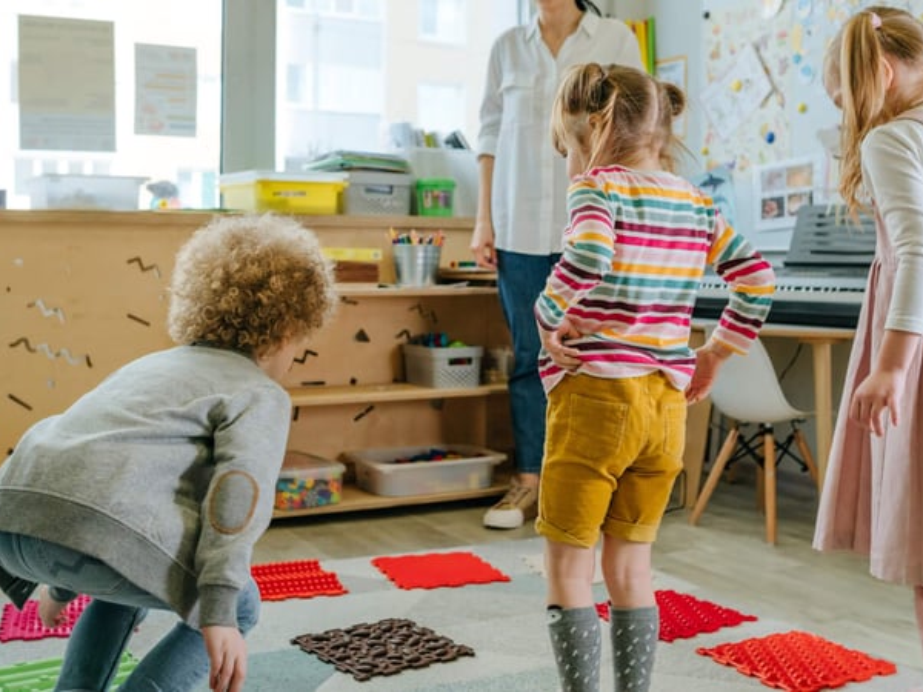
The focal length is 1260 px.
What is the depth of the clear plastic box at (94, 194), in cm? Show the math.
Edges: (26, 188), (143, 191)
Actual size ≈ 31.5 cm
Apparent size = √((143 − 26)² + (191 − 188)²) = 117 px
Distance from the camera = focal length × actual size / apparent size = 1260 × 31.5 / 117 = 339.2 cm
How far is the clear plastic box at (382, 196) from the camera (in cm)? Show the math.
Edges: (343, 193), (412, 195)
Actual size ≈ 20.3 cm
Apparent size = √((412 − 343)² + (195 − 193)²) = 69 px
Distance from the camera = focal length × actual size / apparent size = 1260 × 20.3 / 69 = 370.7 cm
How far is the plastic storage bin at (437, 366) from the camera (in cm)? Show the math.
Edges: (402, 365), (481, 365)
Actual size ≈ 22.8 cm
Apparent size = 481 − 402 = 79 px
Distance from the camera = focal length × actual size / apparent size = 1260 × 22.8 / 79 = 363.6 cm
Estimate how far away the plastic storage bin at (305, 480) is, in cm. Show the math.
Edges: (277, 480), (344, 480)
Actual size ≈ 17.5 cm
Apparent size = 344 − 277 = 67 px
Distance from the camera = focal length × actual size / apparent size = 1260 × 17.5 / 67 = 329.1 cm
